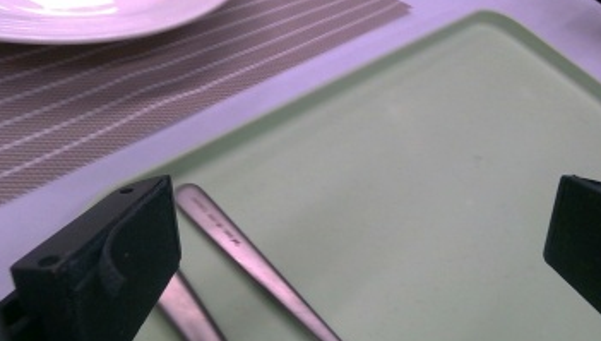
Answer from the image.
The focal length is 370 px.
Is the spot at [312, 278] located more distant from the camera compared to the spot at [180, 2]? No
Is the spot at [269, 88] located more distant from the camera compared to the spot at [596, 232]? Yes
Find the distance between the spot at [312, 278] and the spot at [180, 2]. In cm, please. 16.0 centimeters
Please give distance of the spot at [269, 88] from the spot at [11, 7]. In cm, please. 13.5 centimeters
